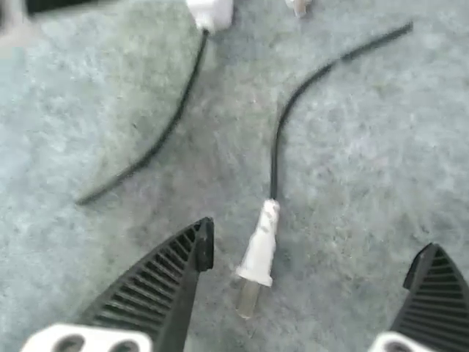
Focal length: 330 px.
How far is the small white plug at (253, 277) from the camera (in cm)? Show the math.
Real size: about 5.0 cm
Opposite edges: (249, 317), (261, 211)
Size in the image = sqrt((261 - 249)^2 + (317 - 211)^2) = 107 px
Distance = focal length * real size / size in the image = 330 * 5.0 / 107 = 15.4 cm
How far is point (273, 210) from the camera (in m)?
0.162
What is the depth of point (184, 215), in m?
0.178
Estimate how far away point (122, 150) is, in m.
0.198
